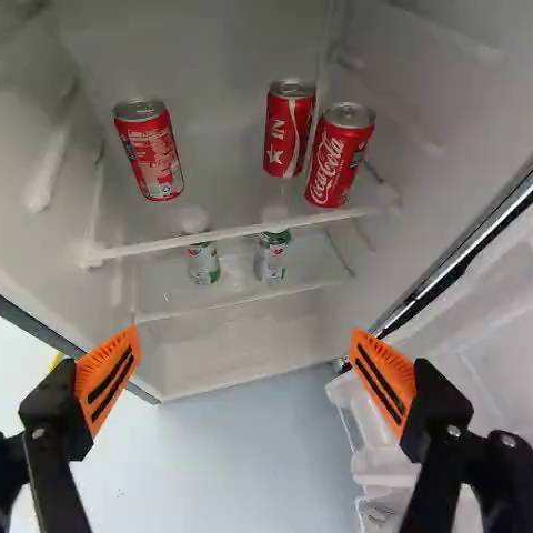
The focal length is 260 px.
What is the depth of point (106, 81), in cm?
38.3
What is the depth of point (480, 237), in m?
0.268
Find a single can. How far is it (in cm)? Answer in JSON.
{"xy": [148, 151], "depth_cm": 28.6}
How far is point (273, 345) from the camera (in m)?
0.623
